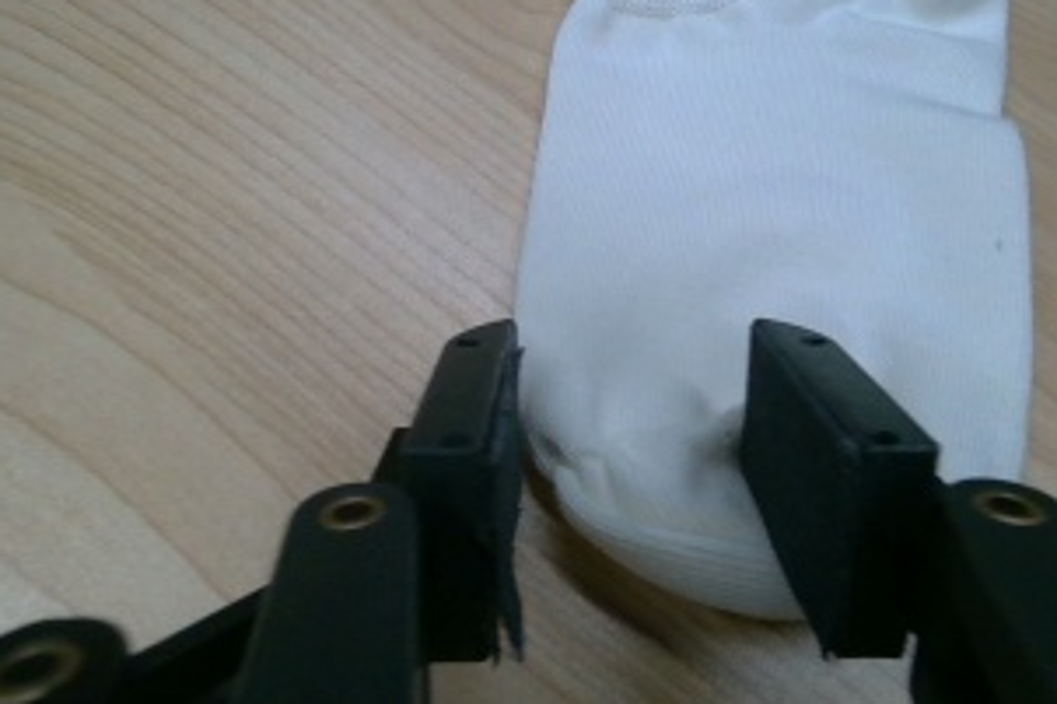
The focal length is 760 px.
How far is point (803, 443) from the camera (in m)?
0.075
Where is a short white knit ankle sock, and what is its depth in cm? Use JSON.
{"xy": [778, 180], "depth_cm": 12.6}
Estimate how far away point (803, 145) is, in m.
0.132
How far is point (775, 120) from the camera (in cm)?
13.6
